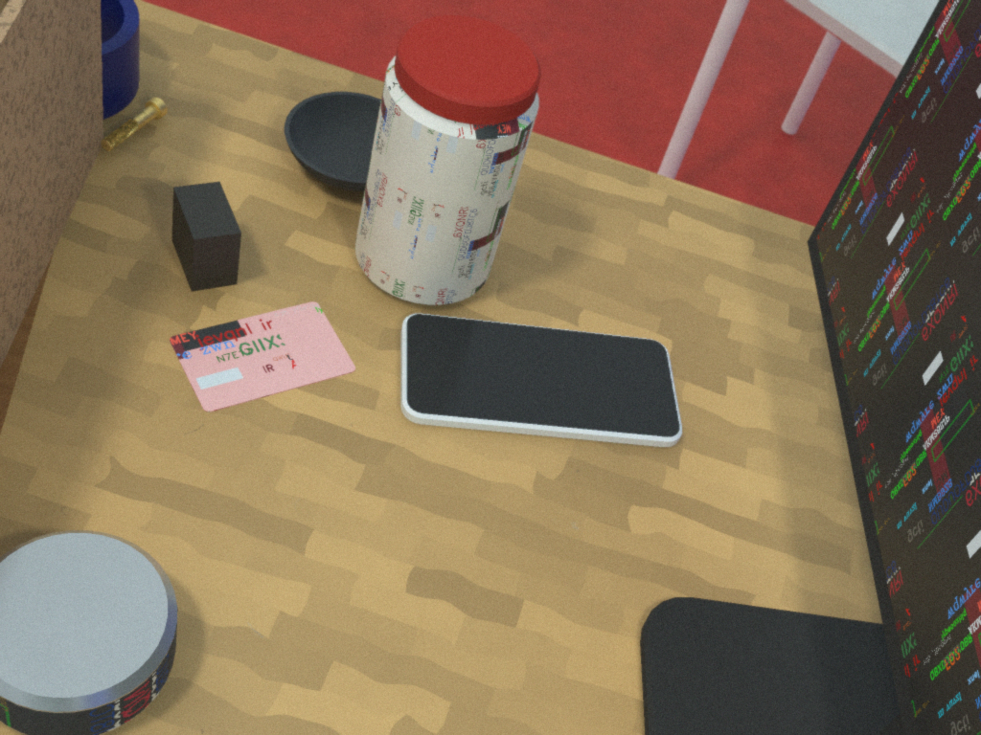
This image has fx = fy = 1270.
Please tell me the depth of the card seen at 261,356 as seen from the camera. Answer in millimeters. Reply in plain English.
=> In camera coordinates, the card seen at 261,356 has a depth of 680 mm.
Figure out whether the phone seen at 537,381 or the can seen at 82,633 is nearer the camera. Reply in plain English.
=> Of the phone seen at 537,381 and the can seen at 82,633, the one nearer the lens is the can.
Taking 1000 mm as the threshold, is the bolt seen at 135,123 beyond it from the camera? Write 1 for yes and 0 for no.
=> 0
